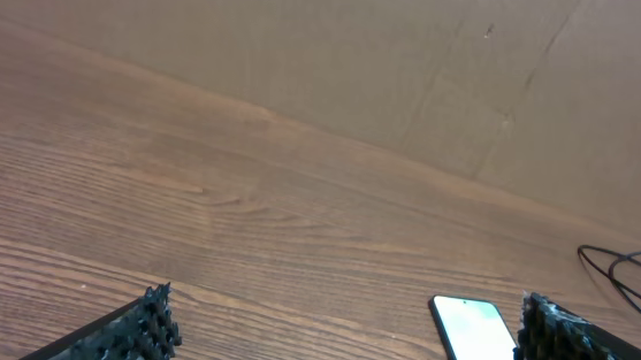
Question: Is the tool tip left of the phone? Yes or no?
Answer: Yes.

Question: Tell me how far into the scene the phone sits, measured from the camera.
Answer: 0.328m.

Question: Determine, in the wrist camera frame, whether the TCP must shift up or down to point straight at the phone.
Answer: Down.

